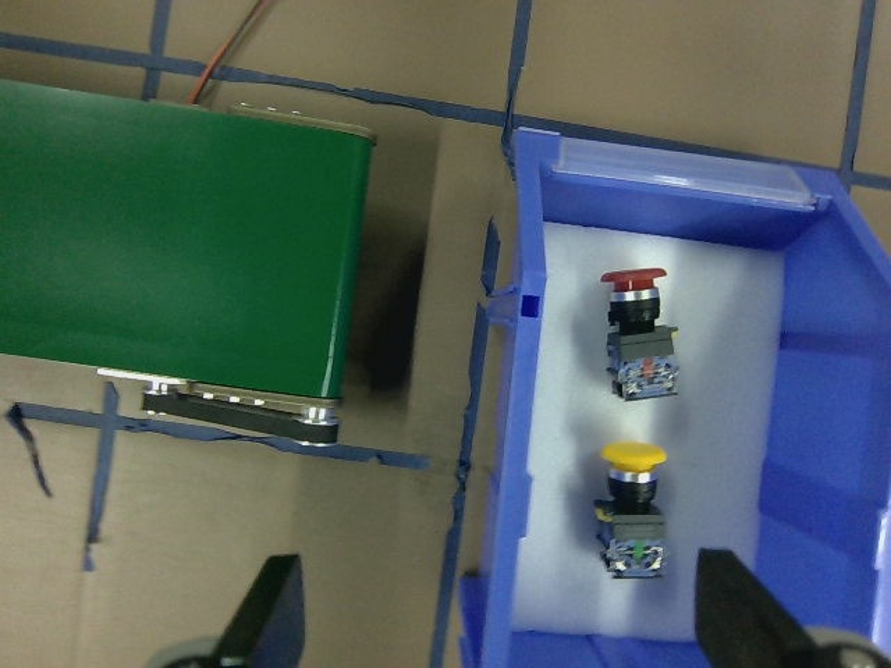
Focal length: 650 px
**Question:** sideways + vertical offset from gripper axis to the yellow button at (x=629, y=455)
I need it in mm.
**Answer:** right by 97 and down by 41

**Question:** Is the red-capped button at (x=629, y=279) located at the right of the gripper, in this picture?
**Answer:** Yes

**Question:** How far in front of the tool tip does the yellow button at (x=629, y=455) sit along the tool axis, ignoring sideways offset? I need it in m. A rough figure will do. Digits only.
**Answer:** 0.23

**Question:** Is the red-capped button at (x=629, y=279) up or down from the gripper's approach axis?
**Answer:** up

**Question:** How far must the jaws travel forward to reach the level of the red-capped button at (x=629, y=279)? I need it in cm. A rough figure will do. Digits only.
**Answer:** 23

